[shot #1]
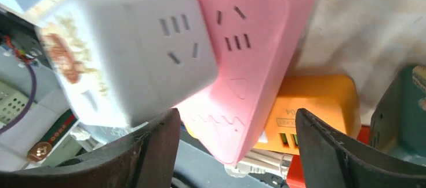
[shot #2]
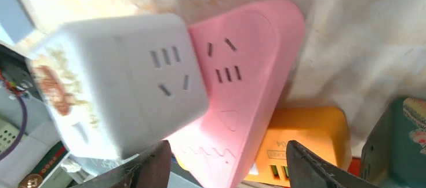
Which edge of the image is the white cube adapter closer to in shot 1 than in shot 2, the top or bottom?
Top
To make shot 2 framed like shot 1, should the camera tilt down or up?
Down
